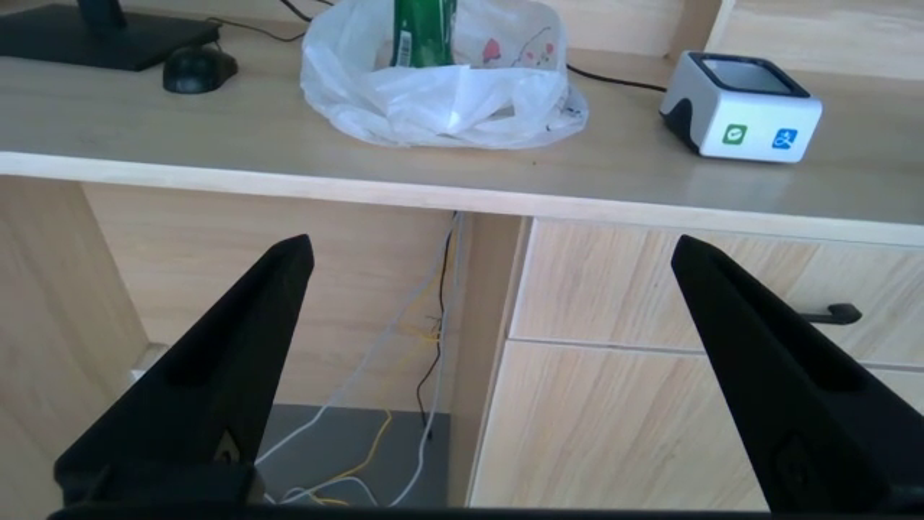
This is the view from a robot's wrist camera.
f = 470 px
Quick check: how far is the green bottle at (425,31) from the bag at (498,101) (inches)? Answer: Roughly 6.4 in.
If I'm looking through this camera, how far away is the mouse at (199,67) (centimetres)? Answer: The camera is 42.6 cm from the mouse at (199,67).
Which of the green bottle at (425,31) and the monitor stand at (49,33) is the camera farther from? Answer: It would be the monitor stand.
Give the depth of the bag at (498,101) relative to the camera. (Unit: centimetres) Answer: Roughly 30.8 cm from the viewpoint.
